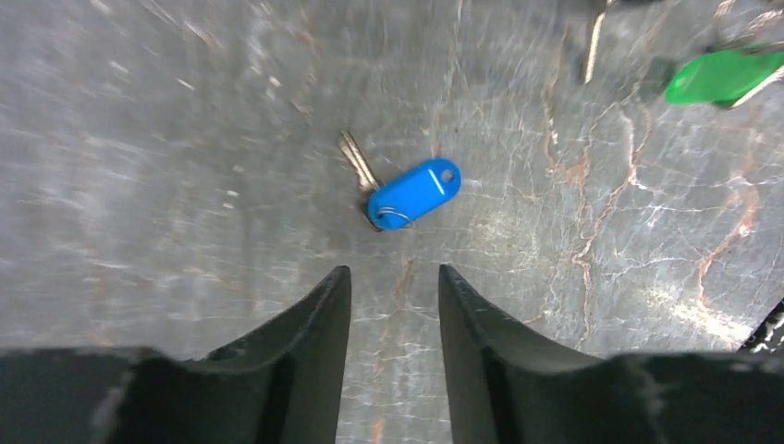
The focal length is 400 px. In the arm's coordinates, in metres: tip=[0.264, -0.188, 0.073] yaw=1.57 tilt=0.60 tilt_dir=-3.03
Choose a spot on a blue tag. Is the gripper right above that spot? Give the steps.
Blue tag: pixel (425, 187)
Spot straight below the gripper: (402, 228)
Gap right in the picture ≈ 0.011 m
Gap up in the picture ≈ 0.021 m
Picture right, in the arm's axes = (cos(yaw), sin(yaw)) = (cos(1.57), sin(1.57)) = (0.001, 1.000)
Picture up, in the arm's axes = (-sin(yaw), cos(yaw)) = (-1.000, 0.001)
Move = gap right × picture right + gap up × picture up = 0.011 × (0.001, 1.000) + 0.021 × (-1.000, 0.001) = (-0.021, 0.011) m
New position = tip + move = (0.264, -0.188) + (-0.021, 0.011) = (0.243, -0.177) m
Distance to move = √((-0.021)² + 0.011²) = 0.024 m
Lined up (within 0.02 m)? 0.024 ≥ 0.02, so no
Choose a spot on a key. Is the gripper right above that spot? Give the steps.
Key: pixel (347, 143)
Spot straight below the gripper: (402, 228)
Gap right in the picture ≈ -0.027 m
Gap up in the picture ≈ 0.042 m
Picture right, in the arm's axes = (cos(yaw), sin(yaw)) = (cos(1.57), sin(1.57)) = (0.001, 1.000)
Picture up, in the arm's axes = (-sin(yaw), cos(yaw)) = (-1.000, 0.001)
Move = gap right × picture right + gap up × picture up = -0.027 × (0.001, 1.000) + 0.042 × (-1.000, 0.001) = (-0.042, -0.027) m
New position = tip + move = (0.264, -0.188) + (-0.042, -0.027) = (0.222, -0.215) m
Distance to move = √((-0.042)² + (-0.027)²) = 0.050 m
Lined up (within 0.02 m)? 0.050 ≥ 0.02, so no
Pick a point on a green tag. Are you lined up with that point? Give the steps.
Green tag: pixel (722, 74)
Spot straight below the gripper: (402, 228)
Gap right in the picture ≈ 0.135 m
Gap up in the picture ≈ 0.073 m
Picture right, in the arm's axes = (cos(yaw), sin(yaw)) = (cos(1.57), sin(1.57)) = (0.001, 1.000)
Picture up, in the arm's axes = (-sin(yaw), cos(yaw)) = (-1.000, 0.001)
Move = gap right × picture right + gap up × picture up = 0.135 × (0.001, 1.000) + 0.073 × (-1.000, 0.001) = (-0.073, 0.135) m
New position = tip + move = (0.264, -0.188) + (-0.073, 0.135) = (0.191, -0.053) m
Distance to move = √((-0.073)² + 0.135²) = 0.153 m
Lined up (within 0.02 m)? 0.153 ≥ 0.02, so no
